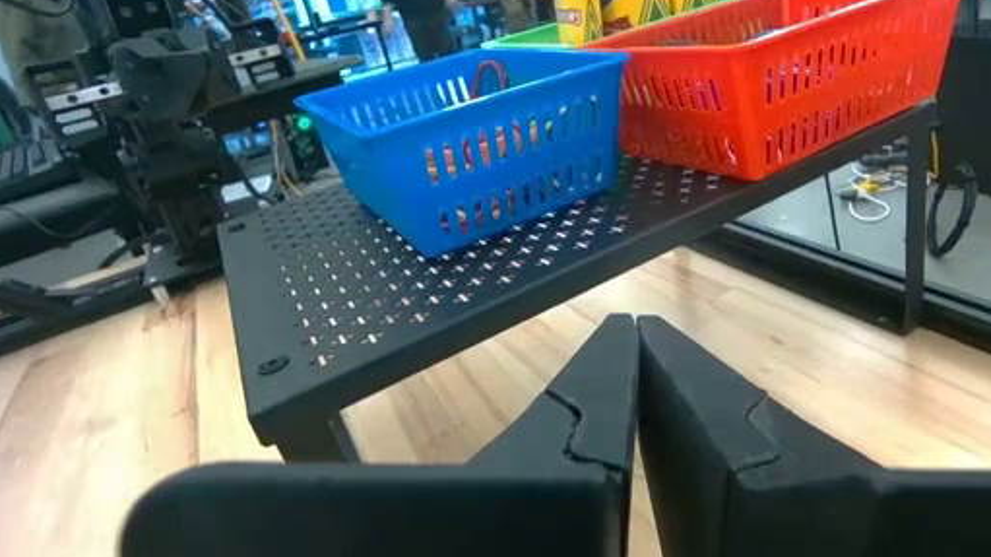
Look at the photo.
shift to point the gripper at the red bin located at column 801, row 43 = 6.8 centimeters right / 4.0 centimeters up
viewer distance to the red bin located at column 801, row 43 = 22.8 centimeters
